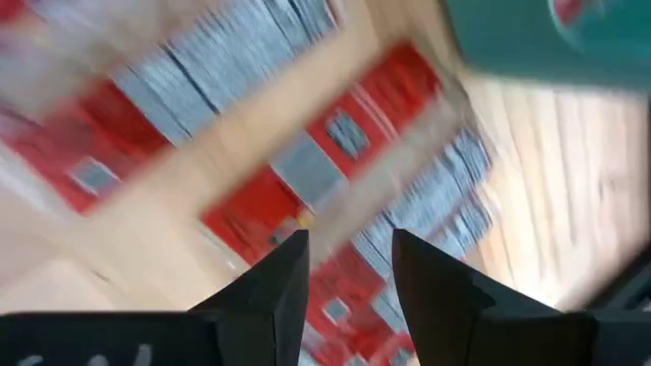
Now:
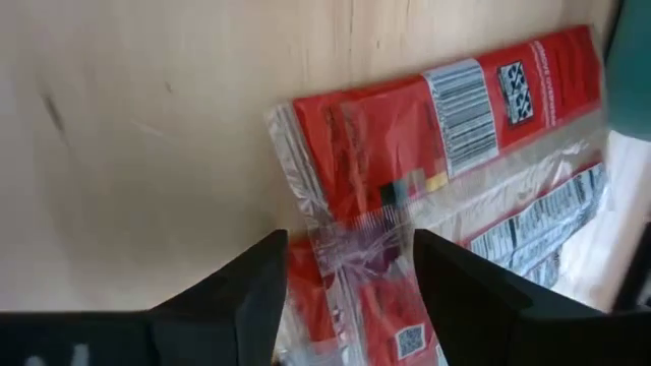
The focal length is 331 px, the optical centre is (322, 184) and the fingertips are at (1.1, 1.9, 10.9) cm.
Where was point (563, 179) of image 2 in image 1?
[427, 162]
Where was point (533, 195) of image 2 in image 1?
[397, 189]
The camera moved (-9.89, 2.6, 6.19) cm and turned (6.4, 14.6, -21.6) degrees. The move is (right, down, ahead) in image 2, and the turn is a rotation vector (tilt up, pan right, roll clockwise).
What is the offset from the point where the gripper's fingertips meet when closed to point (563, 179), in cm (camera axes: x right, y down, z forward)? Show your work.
In image 1: (427, 162)
Lens distortion: small
Without the rotation = (427, 162) rotated by (-6.4, -14.6, 21.6) degrees = (335, 222)
Shift in x = 335 - 563 = -228 px
Pixels from centre = 335 - 322 = 13 px
Depth = (focal length * move right - pixels from centre * move ahead) / shift = (331 * (-9.89) - 13 * 6.19) / (-228) = (-3273.59 - 80.47) / (-228) = -3354.06 / (-228) = 14.7 cm
Right of the camera = (x - centre x) * depth / focal length = (563 - 322) * 14.7 / 331 = 10.7 cm
Down from the camera = (y - centre y) * depth / focal length = (179 - 184) * 14.7 / 331 = -0.2 cm
Offset = (right, down, depth) - fingertips = (10.7, -0.2, 14.7) - (1.1, 1.9, 10.9) = (9.6, -2.1, 3.8) cm
Would the fingertips close on that exact spot? no
